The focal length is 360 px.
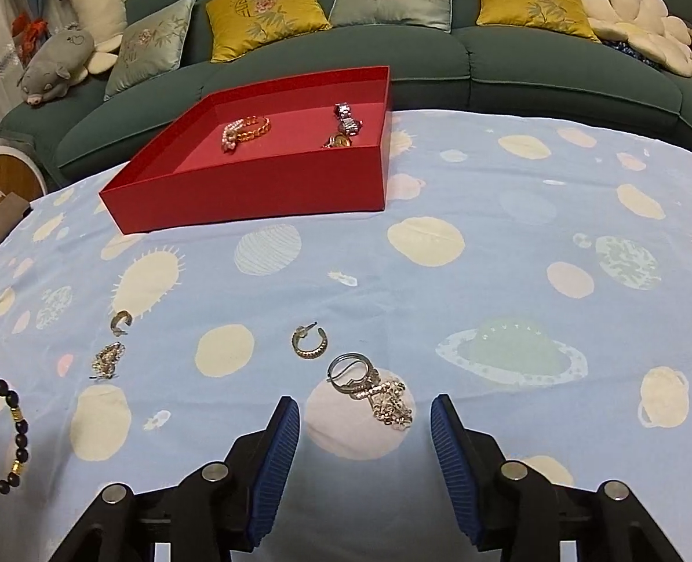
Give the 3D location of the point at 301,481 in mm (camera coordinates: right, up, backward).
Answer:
(-19, -81, -127)

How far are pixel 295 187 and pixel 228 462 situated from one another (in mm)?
187

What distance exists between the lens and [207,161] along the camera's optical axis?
0.356 meters

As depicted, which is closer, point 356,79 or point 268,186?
point 268,186

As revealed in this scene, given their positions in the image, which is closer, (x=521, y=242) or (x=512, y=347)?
(x=512, y=347)

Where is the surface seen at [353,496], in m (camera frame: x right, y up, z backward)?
(0.002, -0.083, -0.121)

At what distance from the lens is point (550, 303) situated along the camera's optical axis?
0.167 meters

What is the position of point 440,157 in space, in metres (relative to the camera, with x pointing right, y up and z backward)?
(0.079, 0.106, -0.283)

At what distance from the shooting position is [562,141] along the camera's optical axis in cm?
29.1

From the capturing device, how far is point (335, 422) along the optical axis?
144mm

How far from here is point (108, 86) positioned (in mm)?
1094

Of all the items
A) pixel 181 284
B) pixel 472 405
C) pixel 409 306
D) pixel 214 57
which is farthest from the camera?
pixel 214 57

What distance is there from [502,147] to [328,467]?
29.4 centimetres

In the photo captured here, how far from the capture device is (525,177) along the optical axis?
0.822 ft

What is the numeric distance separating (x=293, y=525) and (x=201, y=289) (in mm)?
152

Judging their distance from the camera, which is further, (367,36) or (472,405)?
(367,36)

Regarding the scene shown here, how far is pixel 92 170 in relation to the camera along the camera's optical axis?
0.981m

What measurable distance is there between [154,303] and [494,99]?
0.869 meters

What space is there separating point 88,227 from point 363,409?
0.362 metres

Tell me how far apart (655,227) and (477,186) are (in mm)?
150

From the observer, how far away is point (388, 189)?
0.258m

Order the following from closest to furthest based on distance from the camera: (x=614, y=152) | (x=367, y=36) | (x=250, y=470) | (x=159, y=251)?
(x=250, y=470)
(x=159, y=251)
(x=614, y=152)
(x=367, y=36)

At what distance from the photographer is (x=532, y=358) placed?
0.148 metres
